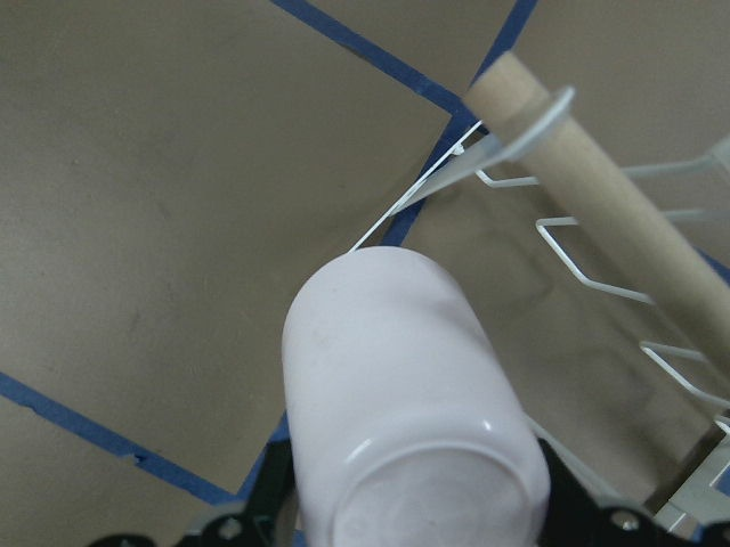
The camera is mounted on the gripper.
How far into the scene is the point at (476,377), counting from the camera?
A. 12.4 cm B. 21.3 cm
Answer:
A
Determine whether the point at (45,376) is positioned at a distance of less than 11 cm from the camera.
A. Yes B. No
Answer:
B
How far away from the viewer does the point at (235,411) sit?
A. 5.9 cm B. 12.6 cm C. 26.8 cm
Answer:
C
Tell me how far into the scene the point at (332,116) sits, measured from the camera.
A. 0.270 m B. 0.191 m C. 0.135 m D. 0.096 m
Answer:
A
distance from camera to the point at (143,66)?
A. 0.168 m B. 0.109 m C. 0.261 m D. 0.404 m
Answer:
C
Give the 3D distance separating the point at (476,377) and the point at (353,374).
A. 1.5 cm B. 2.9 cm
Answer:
B
